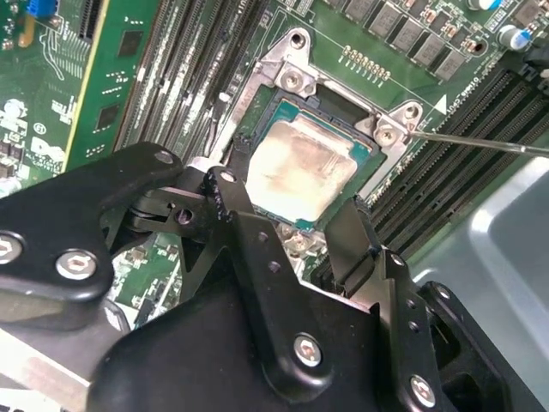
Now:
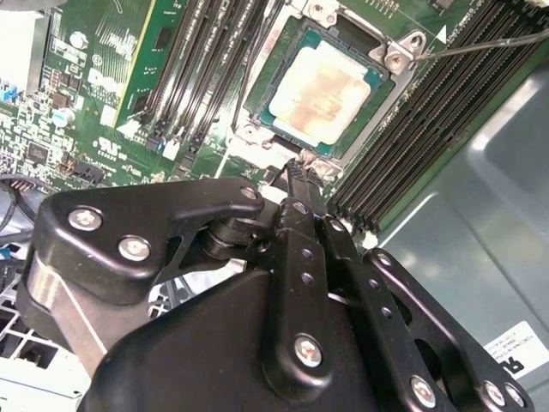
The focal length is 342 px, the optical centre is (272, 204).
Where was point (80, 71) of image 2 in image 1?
[21, 140]
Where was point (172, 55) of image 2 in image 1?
[125, 126]
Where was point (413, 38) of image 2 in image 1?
[407, 108]
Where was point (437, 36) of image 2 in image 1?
[436, 107]
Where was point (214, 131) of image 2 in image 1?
hidden
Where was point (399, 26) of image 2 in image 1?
[390, 95]
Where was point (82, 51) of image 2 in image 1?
[22, 120]
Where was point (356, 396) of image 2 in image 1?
on the gripper
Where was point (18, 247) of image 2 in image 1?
out of view
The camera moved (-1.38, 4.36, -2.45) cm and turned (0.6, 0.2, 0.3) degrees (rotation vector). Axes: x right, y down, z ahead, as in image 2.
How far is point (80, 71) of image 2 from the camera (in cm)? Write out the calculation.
In image 1: (21, 140)
Lens distortion: small
With the camera's turn undone = (21, 140) rotated by (-0.6, -0.2, -0.3) degrees = (19, 145)
Shift in y = 145 − 71 = 74 px
Pixels from centre = 145 − 204 = -59 px
Depth = (focal length × move down − pixels from centre × move ahead) ÷ shift = (342 × 4.36 − (-59) × (-2.45)) ÷ 74 = (1491.12 − 144.55) ÷ 74 = 1346.57 ÷ 74 = 18.2 cm
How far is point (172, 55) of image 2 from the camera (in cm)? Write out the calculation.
In image 1: (125, 126)
Lens distortion: small
With the camera's turn undone = (125, 126) rotated by (-0.6, -0.2, -0.3) degrees = (124, 130)
Shift in y = 130 − 55 = 75 px
Pixels from centre = 130 − 204 = -74 px
Depth = (focal length × move down − pixels from centre × move ahead) ÷ shift = (342 × 4.36 − (-74) × (-2.45)) ÷ 75 = (1491.12 − 181.3) ÷ 75 = 1309.82 ÷ 75 = 17.5 cm
